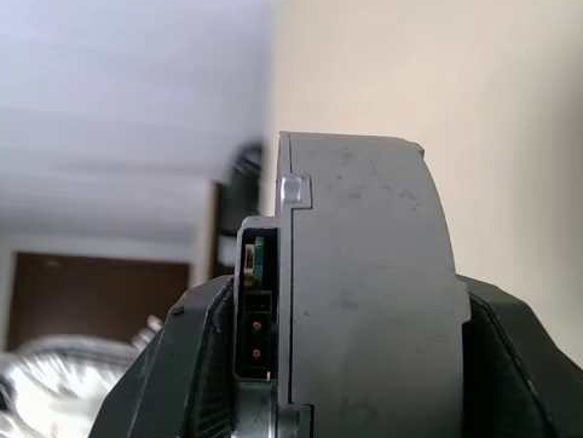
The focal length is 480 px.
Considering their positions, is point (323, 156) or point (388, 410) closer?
point (388, 410)

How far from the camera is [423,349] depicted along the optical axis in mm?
71

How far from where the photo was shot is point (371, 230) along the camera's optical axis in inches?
3.14

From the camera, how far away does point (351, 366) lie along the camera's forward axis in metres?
0.070

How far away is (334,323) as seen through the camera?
2.81 inches

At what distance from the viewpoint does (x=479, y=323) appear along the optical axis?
0.075 m

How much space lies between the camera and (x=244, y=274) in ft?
0.280

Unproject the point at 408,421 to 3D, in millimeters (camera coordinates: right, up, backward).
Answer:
(17, -30, -69)

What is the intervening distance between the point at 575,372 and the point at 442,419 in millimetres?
19

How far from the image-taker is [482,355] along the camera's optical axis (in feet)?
0.241

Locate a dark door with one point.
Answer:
(98, 298)

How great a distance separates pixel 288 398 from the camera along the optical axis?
69 mm

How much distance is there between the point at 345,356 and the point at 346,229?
0.069ft

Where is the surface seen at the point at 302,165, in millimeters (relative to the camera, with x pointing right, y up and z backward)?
(2, 10, -89)
